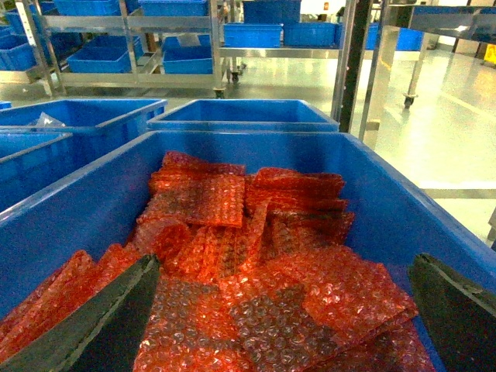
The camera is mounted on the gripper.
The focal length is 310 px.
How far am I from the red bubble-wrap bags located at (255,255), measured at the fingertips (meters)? Approximately 0.224m.
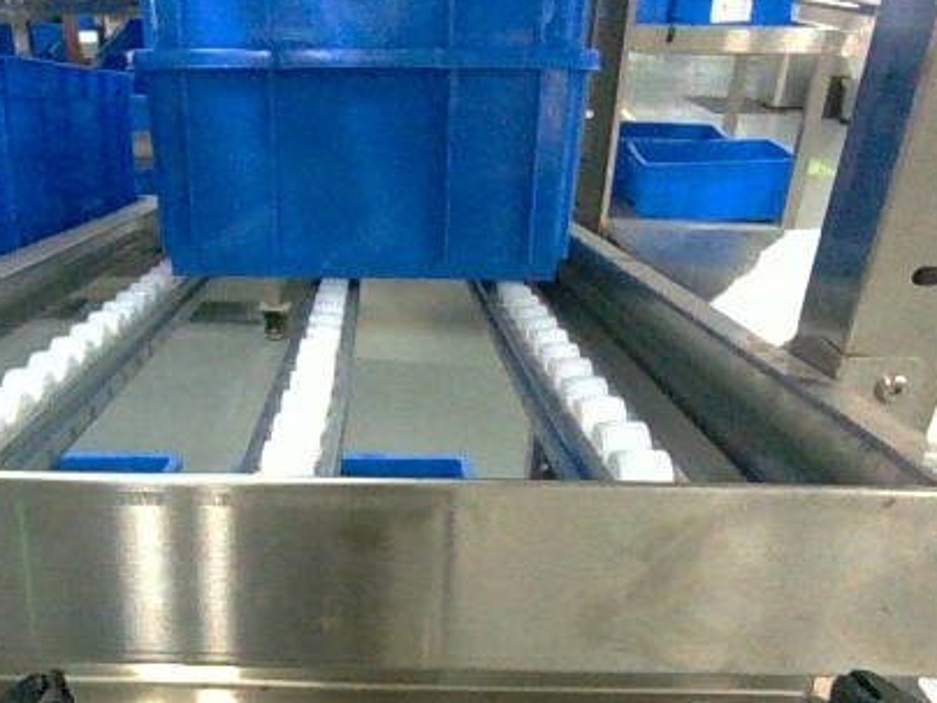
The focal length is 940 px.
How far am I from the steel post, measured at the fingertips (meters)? Approximately 0.350m.
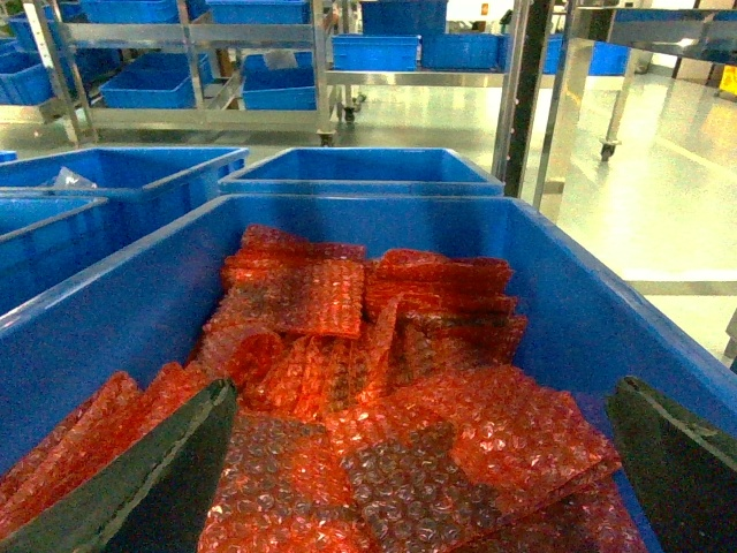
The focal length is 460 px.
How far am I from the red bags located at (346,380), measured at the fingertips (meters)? Approximately 0.240m.
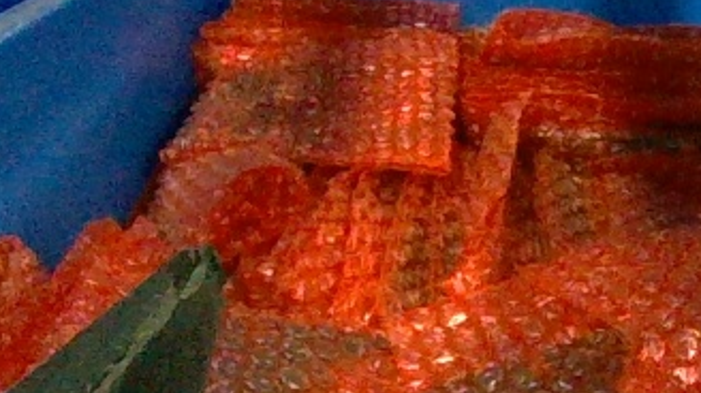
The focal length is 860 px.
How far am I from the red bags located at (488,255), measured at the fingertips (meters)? Approximately 0.219m.
